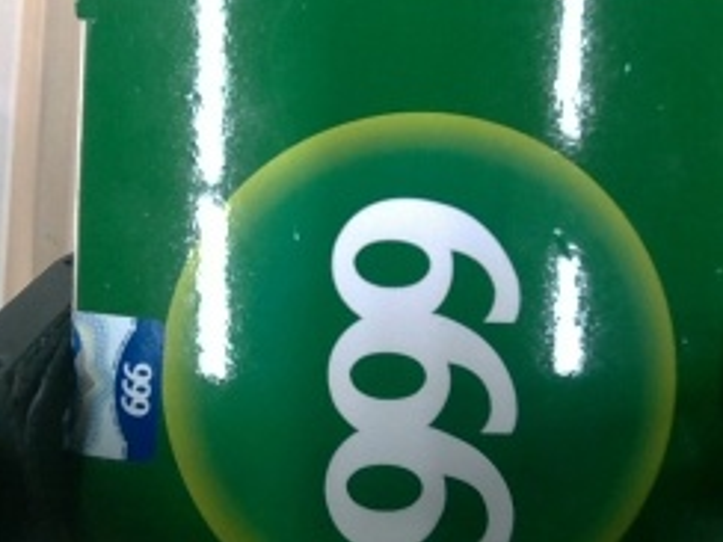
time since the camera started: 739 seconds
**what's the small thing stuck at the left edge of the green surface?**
it looks like a blue and white sticker or label.

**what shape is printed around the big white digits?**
a big circle with a glowing yellow-green edge is printed around them.

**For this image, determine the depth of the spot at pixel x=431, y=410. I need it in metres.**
0.071m

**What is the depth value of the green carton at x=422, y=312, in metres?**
0.071m

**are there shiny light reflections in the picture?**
yes, there are bright white streaks of glare.

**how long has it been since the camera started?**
it's been 739 seconds since the camera started.

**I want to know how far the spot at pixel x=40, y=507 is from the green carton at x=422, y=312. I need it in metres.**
0.046m

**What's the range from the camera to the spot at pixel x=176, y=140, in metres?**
0.069m

